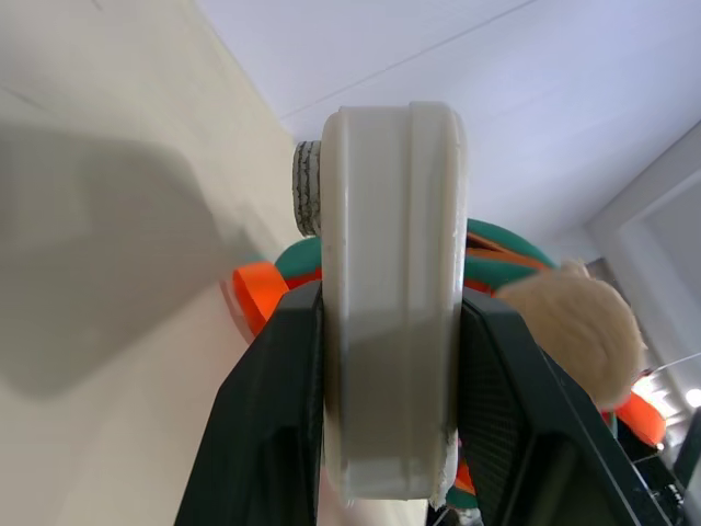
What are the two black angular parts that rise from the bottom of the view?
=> They are the jaws of your own gripper.
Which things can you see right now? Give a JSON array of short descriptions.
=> ["black gripper jaws", "white plastic object", "round fuzzy tan object", "orange pieces", "green pieces", "pale cream surface"]
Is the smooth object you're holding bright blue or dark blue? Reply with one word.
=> White
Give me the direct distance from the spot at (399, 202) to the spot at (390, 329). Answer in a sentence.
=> A string stretched from the spot at (399, 202) to the spot at (390, 329) would measure 2.3 centimeters.
